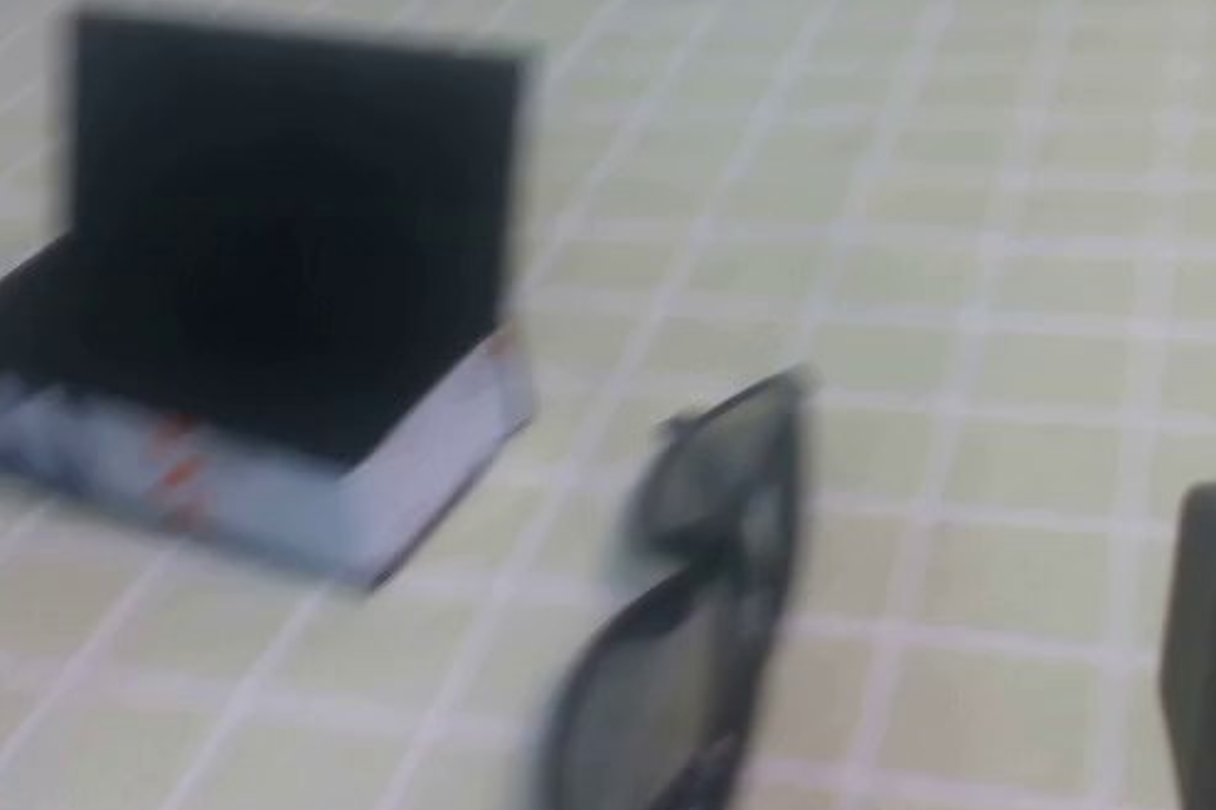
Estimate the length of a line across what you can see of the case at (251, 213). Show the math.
Physical size ≈ 14.1 cm
Endpoints: (216, 547), (271, 30)
Size in pixels = √((271 - 216)² + (547 - 30)²) = 520 px
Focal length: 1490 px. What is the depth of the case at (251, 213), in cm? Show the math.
Distance = focal length × physical size / size in pixels = 1490 × 14.1 / 520 = 40.4 cm
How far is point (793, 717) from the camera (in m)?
0.344
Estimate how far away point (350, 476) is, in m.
0.369
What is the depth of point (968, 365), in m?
0.445
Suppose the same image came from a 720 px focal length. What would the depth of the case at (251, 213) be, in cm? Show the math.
Distance = focal length × physical size / size in pixels = 720 × 14.1 / 520 = 19.5 cm
